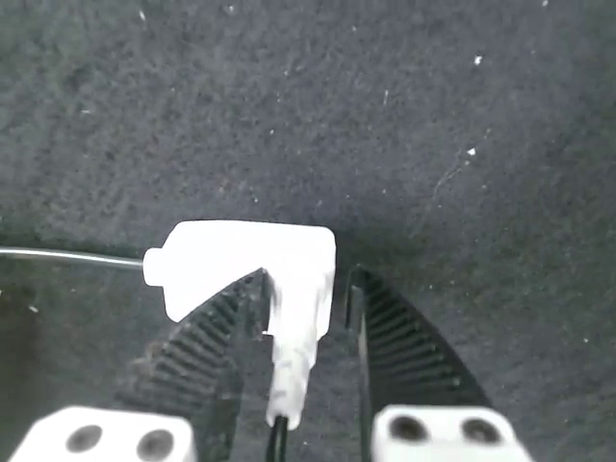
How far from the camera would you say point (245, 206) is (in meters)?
0.13

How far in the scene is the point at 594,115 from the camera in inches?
4.38

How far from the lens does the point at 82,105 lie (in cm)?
11.6

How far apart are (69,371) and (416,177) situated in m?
0.15

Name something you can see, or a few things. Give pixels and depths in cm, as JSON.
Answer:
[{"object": "white plug", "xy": [299, 326], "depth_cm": 12.1}, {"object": "white block", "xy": [241, 261], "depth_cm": 13.0}]

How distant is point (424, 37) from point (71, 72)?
8.8 centimetres

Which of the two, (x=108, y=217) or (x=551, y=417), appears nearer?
(x=108, y=217)

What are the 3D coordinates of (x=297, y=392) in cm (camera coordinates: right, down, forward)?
(-0.1, 4.4, 11.3)

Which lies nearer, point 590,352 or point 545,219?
point 545,219

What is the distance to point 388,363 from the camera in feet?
0.30

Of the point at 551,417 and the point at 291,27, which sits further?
the point at 551,417

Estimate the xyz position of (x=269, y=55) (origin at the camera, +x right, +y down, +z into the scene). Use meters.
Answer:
(-0.008, -0.041, 0.108)

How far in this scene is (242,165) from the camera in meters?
0.12

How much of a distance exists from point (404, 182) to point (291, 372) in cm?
6.0

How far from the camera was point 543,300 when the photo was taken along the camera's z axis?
14.1 centimetres

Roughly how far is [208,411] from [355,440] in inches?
4.70

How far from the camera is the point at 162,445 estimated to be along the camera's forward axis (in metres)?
0.07

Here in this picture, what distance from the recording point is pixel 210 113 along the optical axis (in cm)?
11.5
